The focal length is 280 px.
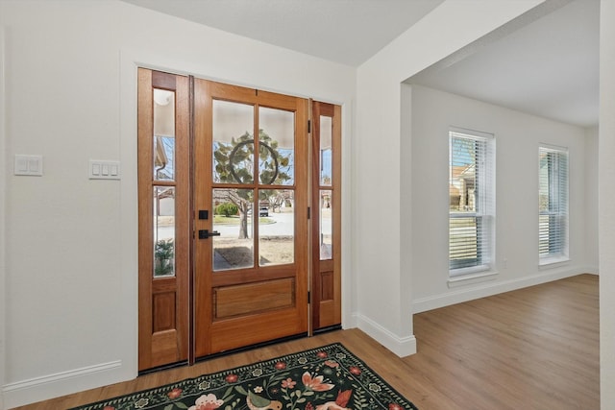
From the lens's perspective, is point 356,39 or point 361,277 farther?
point 361,277

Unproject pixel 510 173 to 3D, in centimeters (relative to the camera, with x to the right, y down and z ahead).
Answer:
(280, -44, 388)

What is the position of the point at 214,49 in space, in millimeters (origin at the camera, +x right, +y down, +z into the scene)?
(-721, -1210, 2189)

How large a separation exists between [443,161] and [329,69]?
1.73 m

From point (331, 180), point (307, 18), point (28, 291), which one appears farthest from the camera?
point (331, 180)

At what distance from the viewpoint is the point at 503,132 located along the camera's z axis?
12.5 feet

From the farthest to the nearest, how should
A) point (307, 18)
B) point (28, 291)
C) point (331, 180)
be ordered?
point (331, 180) → point (307, 18) → point (28, 291)

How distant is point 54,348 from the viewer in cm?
177

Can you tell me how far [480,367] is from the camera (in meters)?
2.08

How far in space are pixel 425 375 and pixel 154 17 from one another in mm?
3176

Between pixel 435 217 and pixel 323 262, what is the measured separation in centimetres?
154

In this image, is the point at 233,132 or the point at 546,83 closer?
the point at 233,132

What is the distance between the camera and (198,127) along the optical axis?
2.14 m

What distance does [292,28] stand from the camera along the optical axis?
217 cm

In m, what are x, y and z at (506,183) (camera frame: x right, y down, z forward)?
(2.73, -0.29, 3.85)

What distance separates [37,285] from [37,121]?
1007 mm

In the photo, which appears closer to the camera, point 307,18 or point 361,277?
point 307,18

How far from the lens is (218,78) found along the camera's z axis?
7.20ft

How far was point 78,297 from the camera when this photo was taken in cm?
182

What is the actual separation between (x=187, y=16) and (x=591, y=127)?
20.8ft

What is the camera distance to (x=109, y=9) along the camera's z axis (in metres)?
1.88

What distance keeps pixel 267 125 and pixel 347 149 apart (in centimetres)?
79

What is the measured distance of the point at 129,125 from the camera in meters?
1.92
